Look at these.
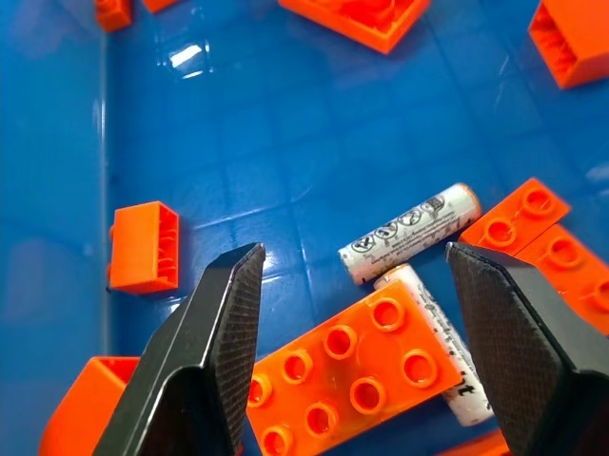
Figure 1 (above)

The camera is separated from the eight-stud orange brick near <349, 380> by one hundred four millimetres.
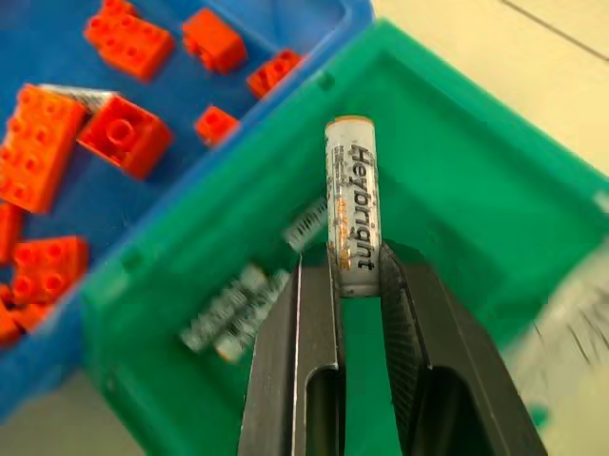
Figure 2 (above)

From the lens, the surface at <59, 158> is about one hundred ninety-five millimetres away.
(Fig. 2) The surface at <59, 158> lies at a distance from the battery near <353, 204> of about one hundred seventy-one millimetres.
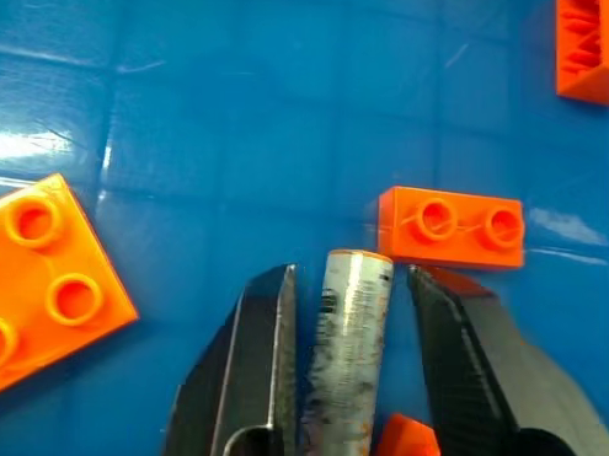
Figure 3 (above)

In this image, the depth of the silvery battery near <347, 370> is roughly ninety-nine millimetres.
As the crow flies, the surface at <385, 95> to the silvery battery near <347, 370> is seventy-three millimetres.
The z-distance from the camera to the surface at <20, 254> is eighty-nine millimetres.
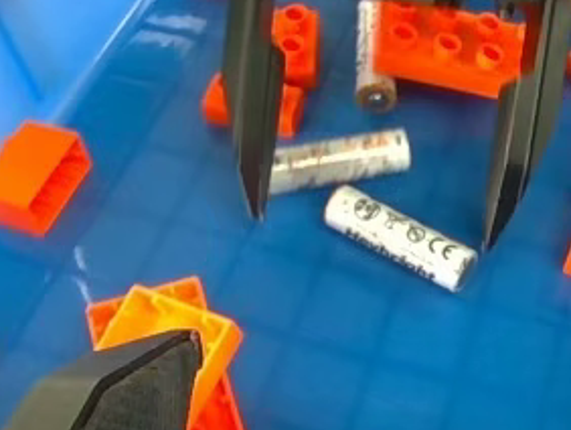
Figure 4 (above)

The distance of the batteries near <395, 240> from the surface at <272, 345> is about forty-seven millimetres.
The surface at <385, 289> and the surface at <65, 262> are ninety-four millimetres apart.
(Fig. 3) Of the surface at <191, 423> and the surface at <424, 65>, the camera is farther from the surface at <424, 65>.
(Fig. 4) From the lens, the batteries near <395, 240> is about two hundred thirty-one millimetres away.
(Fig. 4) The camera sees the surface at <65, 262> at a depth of two hundred forty-three millimetres.
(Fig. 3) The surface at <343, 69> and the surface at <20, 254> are eighty-nine millimetres apart.
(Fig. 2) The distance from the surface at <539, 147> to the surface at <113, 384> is one hundred fifty-six millimetres.
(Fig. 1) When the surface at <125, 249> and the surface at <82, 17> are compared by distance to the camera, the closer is the surface at <125, 249>.
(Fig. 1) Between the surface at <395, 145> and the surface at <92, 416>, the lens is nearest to the surface at <92, 416>.
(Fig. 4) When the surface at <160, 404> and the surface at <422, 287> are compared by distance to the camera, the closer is the surface at <160, 404>.
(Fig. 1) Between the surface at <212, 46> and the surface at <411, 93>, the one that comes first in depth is the surface at <411, 93>.
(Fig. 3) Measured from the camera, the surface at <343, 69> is one hundred thirty millimetres away.
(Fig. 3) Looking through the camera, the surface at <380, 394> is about one hundred eleven millimetres away.
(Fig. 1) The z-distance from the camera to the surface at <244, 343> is seventy-nine millimetres.
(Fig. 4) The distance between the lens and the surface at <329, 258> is two hundred thirty-eight millimetres.
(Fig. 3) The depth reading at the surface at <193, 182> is one hundred twelve millimetres.
